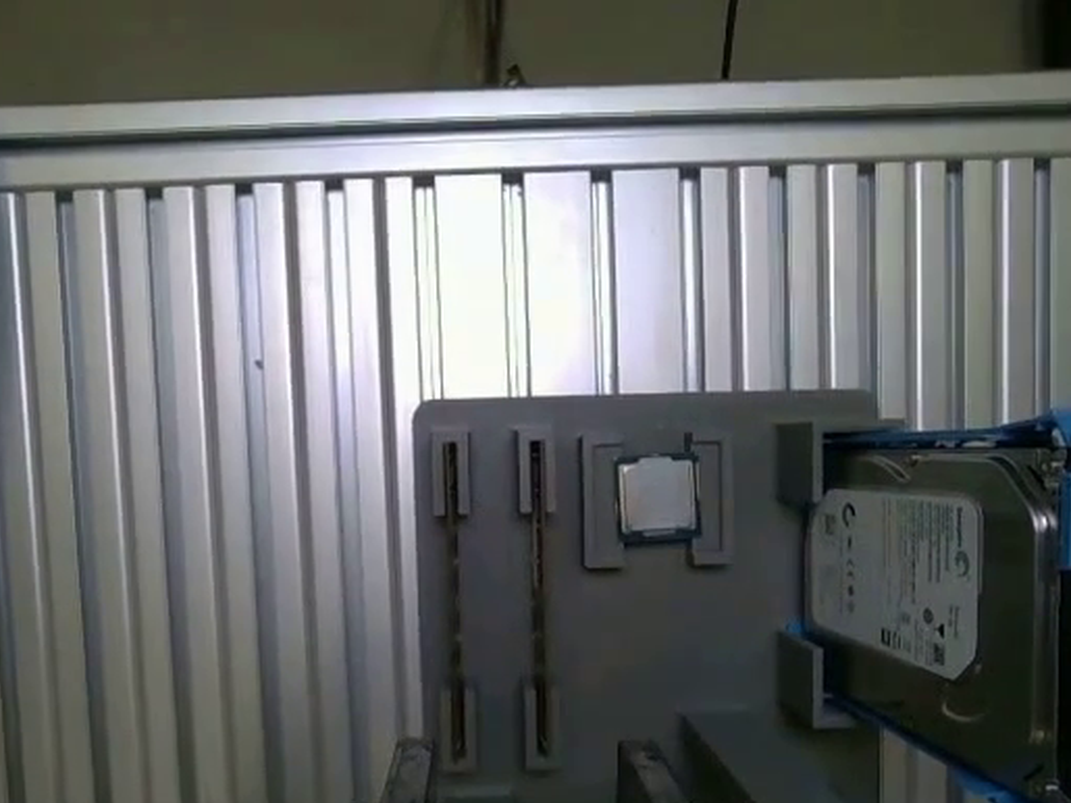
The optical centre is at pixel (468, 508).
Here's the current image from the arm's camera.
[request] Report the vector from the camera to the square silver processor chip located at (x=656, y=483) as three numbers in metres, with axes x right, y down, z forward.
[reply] (0.080, -0.010, 0.353)
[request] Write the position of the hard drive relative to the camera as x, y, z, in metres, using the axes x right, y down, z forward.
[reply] (0.154, 0.039, 0.256)
